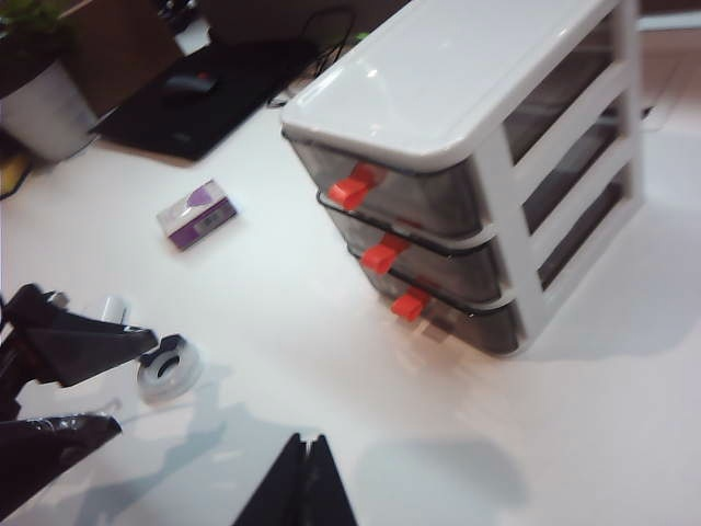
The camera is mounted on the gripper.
Query: If this photo were flipped left-to-right, on which side would the drawer at (463, 273) appear, right or left?
(a) right (b) left
Result: b
Query: Using clock directions with 12 straight ahead, is the drawer at (463, 273) nearer 3 o'clock or 9 o'clock for someone behind the camera facing the same way?
(a) 3 o'clock (b) 9 o'clock
Result: a
